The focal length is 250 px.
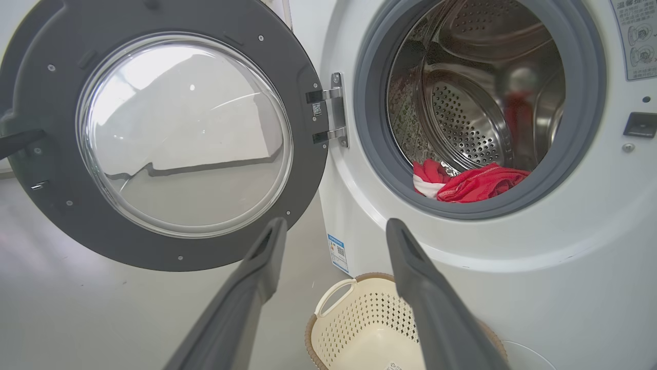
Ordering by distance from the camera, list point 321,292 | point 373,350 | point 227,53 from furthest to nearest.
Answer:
1. point 321,292
2. point 373,350
3. point 227,53

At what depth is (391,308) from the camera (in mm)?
556

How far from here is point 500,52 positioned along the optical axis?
55.2cm

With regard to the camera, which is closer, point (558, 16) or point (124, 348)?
point (558, 16)

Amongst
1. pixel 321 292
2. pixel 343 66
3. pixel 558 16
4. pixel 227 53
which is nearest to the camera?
pixel 558 16

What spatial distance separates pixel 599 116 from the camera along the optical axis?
0.234 metres

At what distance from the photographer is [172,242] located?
0.417 metres

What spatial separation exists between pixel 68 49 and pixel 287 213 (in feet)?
1.231

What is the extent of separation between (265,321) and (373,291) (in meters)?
0.295

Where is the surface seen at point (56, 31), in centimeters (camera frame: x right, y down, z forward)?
(-31.6, -20.2, 27.4)

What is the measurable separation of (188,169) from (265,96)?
16.6cm

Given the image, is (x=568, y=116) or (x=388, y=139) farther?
(x=388, y=139)

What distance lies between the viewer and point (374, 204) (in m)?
0.532

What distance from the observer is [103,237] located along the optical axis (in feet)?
1.205

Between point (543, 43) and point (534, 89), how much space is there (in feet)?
0.293

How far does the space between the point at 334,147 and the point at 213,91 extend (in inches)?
10.08

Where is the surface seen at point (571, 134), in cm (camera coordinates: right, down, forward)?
(25.6, -7.2, 25.3)

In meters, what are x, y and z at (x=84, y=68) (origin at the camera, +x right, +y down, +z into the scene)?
(-0.299, -0.167, 0.299)

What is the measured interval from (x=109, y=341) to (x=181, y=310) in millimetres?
175

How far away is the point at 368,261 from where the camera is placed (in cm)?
60.5

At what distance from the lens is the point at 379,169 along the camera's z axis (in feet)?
1.594

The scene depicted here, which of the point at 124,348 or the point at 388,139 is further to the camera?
the point at 124,348

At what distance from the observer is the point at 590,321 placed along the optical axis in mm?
290
